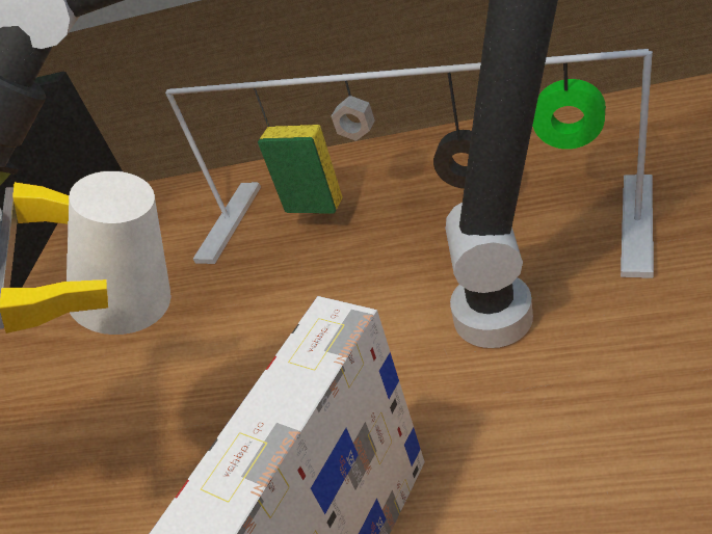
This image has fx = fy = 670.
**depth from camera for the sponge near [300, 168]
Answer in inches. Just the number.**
30.2

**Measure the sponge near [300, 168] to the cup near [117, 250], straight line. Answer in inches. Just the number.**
14.9

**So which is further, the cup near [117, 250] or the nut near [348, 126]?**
nut

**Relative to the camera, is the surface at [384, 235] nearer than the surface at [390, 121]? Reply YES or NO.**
YES

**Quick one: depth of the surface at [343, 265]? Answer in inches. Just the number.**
31.4

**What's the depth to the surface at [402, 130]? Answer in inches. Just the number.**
107.2

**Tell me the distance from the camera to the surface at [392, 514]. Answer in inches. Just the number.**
21.2

